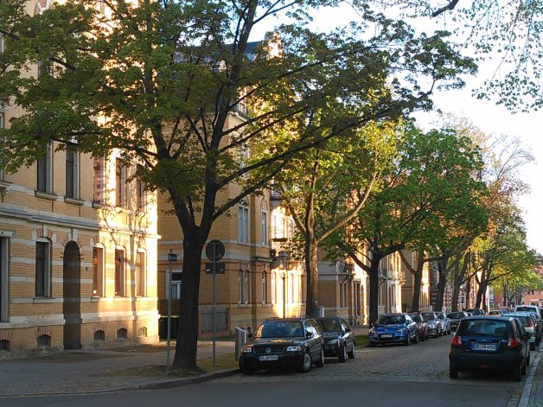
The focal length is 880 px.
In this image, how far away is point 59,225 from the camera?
2960 cm

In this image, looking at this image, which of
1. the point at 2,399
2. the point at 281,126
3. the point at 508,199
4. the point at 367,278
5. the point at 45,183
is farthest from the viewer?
the point at 367,278

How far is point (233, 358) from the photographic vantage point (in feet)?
90.9

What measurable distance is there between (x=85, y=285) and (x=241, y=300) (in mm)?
15970

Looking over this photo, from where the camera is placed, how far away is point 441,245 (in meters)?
44.5

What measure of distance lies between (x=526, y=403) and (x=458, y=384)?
4.37 meters

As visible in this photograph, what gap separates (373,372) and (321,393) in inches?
241

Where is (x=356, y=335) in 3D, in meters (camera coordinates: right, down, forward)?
(4.63, 7.20, 47.73)

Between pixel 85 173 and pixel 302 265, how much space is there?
90.8ft

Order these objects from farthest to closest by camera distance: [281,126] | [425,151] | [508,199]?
[508,199], [425,151], [281,126]

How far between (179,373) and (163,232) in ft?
81.5

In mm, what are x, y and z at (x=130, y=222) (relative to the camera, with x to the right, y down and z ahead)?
(-5607, 765, 35366)

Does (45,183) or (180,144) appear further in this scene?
(45,183)

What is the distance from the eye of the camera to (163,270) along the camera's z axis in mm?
45011

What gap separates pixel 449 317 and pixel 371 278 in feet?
45.6

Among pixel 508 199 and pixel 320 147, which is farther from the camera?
pixel 508 199

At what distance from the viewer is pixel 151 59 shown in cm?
1832

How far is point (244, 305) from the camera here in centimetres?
4615

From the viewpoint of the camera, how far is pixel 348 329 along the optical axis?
94.9 ft

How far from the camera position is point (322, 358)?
24579 millimetres

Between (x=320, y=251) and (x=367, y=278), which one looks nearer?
(x=320, y=251)

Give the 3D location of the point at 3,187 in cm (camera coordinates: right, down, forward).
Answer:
(-792, -48, 2626)

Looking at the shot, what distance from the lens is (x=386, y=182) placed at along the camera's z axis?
43689mm
